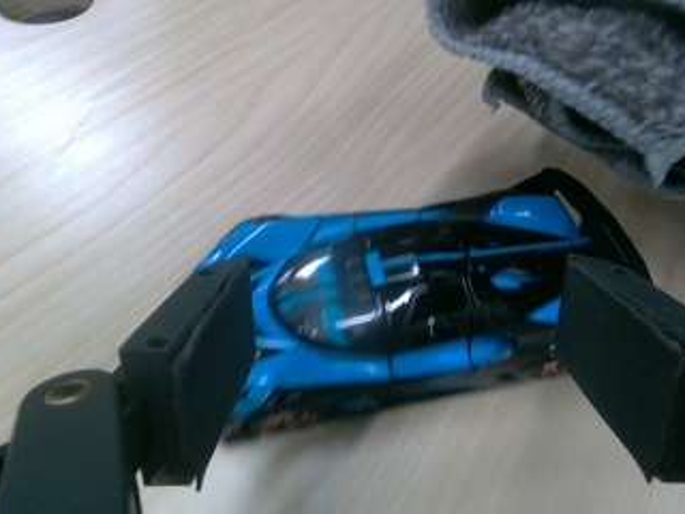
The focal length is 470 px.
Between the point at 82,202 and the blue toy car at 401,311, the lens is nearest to the blue toy car at 401,311.
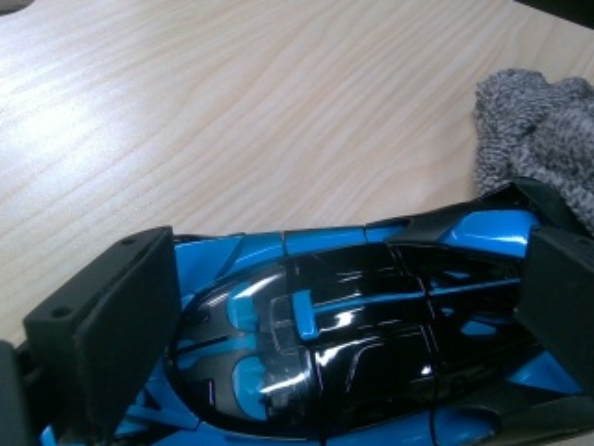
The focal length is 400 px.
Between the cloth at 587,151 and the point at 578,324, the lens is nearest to the point at 578,324.
